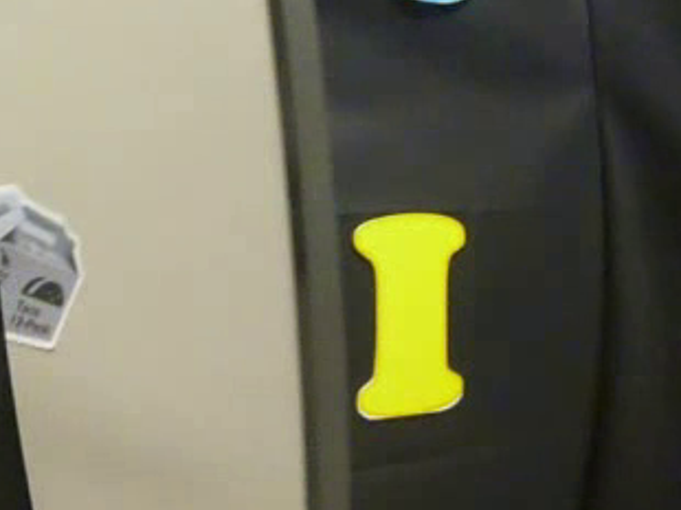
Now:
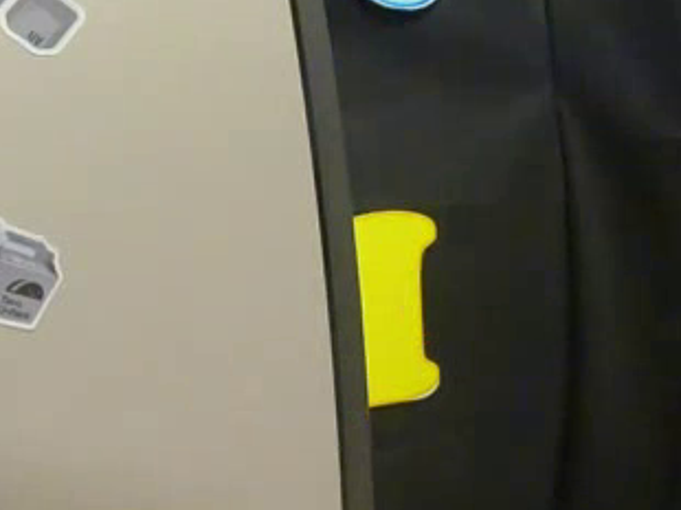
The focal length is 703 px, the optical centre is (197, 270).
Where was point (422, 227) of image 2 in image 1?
[450, 232]
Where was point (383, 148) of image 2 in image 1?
[408, 147]
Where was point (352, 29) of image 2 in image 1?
[373, 18]
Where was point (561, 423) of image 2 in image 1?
[587, 441]
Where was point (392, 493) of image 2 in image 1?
[406, 507]
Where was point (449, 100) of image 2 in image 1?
[483, 99]
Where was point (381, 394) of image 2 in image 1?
[393, 403]
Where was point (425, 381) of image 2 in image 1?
[446, 393]
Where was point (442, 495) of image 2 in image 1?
out of view
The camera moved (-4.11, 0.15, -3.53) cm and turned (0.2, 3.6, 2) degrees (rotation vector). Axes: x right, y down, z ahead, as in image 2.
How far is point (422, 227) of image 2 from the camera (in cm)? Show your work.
Match in image 1: (450, 232)
Lens distortion: too large to triangulate
Estimated depth ≈ 107.8 cm
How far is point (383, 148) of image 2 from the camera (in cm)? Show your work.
Match in image 1: (408, 147)
Lens distortion: too large to triangulate
Estimated depth ≈ 105.7 cm
